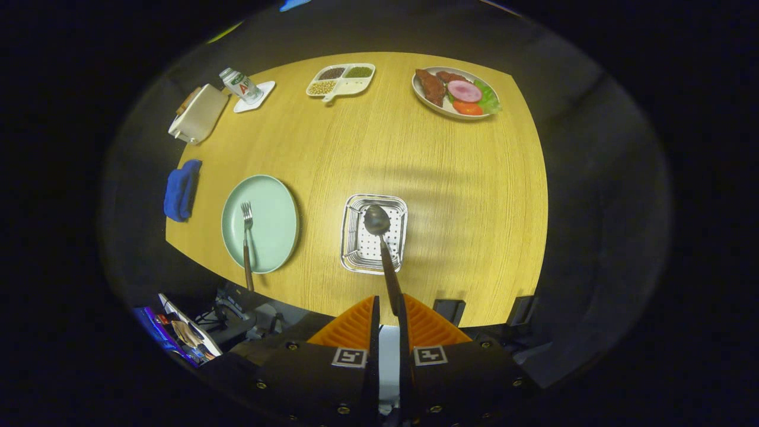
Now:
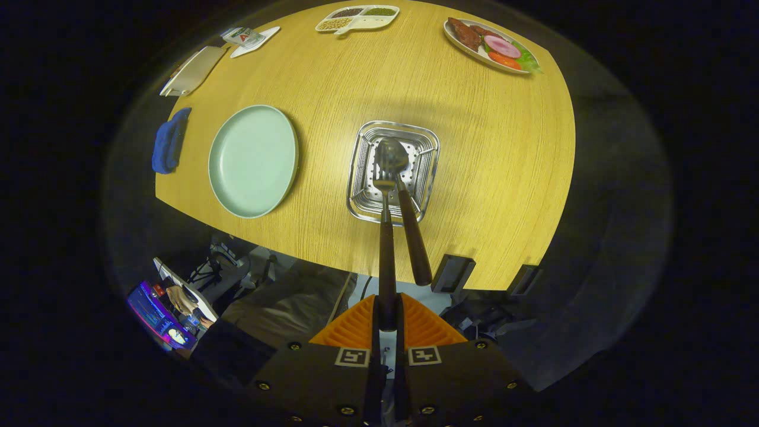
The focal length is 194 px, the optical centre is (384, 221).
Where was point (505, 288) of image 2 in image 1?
[504, 321]
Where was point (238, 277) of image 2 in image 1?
[243, 329]
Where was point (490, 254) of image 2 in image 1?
[479, 293]
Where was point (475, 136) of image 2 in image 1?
[447, 193]
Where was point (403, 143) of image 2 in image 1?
[385, 209]
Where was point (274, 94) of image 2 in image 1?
[276, 164]
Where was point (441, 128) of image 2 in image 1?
[418, 191]
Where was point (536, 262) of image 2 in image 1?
[530, 292]
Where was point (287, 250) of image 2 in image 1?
[294, 302]
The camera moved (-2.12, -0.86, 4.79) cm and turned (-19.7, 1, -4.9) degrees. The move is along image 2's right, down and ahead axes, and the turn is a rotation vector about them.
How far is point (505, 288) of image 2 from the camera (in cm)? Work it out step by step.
In image 1: (504, 321)
Lens distortion: too large to triangulate
Estimated depth ≈ 32.4 cm
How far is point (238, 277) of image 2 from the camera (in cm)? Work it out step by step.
In image 1: (243, 329)
Lens distortion: too large to triangulate
Estimated depth ≈ 112.1 cm
